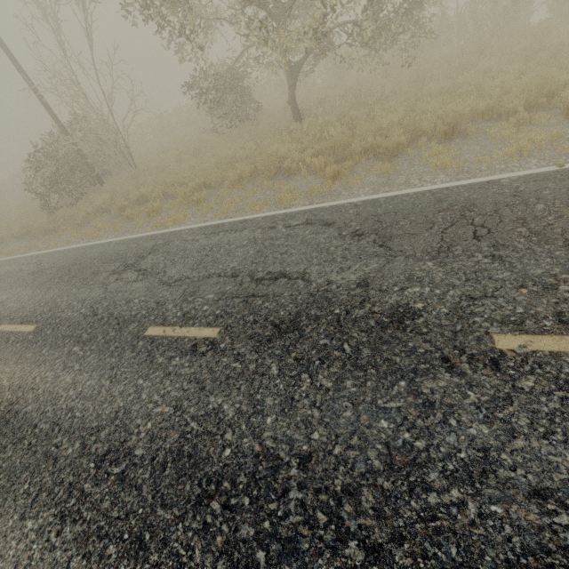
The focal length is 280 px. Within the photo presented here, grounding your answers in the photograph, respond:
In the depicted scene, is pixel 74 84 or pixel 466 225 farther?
pixel 74 84

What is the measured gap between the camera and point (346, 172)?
750 cm

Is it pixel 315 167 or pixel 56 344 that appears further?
pixel 315 167

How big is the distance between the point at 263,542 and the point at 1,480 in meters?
3.82

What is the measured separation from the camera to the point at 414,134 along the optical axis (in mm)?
7586

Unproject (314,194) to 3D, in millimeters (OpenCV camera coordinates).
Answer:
(762, -2308, 7277)

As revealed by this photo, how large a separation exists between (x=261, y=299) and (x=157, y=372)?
187cm

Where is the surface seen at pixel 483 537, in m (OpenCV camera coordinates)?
(1.41, 1.79, 2.02)

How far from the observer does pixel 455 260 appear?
388 cm

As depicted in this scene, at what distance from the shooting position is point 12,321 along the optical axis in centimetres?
695

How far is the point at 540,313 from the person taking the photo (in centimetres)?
299

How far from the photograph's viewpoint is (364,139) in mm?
8031

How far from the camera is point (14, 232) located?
45.9 feet

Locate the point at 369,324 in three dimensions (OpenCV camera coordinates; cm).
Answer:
(107, 50, 357)

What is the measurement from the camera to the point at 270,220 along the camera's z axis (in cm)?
660

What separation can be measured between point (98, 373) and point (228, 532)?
3312 millimetres

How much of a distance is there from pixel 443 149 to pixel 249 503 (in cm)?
763

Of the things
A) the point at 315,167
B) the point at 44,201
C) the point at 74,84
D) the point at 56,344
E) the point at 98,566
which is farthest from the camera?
the point at 44,201

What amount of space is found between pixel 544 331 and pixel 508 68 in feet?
32.7

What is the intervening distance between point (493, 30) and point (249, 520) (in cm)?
1804

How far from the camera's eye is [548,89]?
633 centimetres

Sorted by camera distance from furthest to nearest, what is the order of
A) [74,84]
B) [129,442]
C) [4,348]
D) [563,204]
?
[74,84] > [4,348] > [563,204] > [129,442]

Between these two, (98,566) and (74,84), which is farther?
(74,84)
